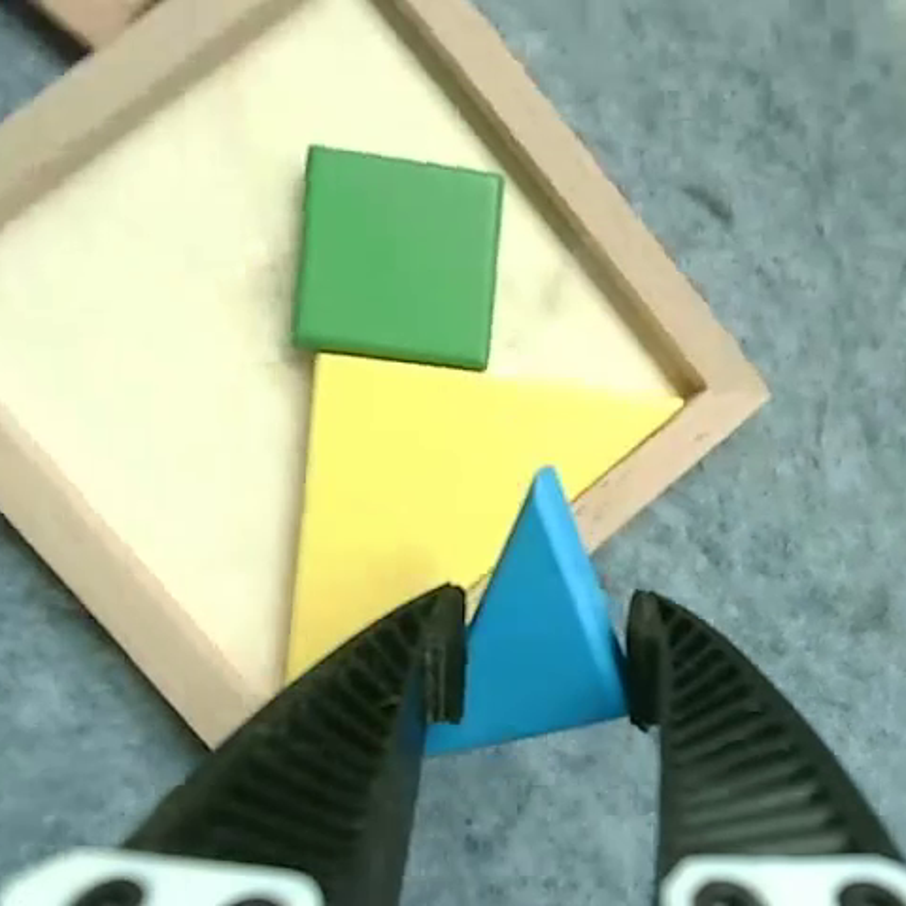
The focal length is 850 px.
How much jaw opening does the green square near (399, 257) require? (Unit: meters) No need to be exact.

0.03 meters

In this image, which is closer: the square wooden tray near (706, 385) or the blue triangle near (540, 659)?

the blue triangle

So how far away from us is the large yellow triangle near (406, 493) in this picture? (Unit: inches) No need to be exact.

6 inches

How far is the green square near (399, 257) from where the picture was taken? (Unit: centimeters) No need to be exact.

15 centimeters

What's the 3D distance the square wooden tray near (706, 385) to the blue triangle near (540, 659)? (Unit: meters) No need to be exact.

0.07 meters

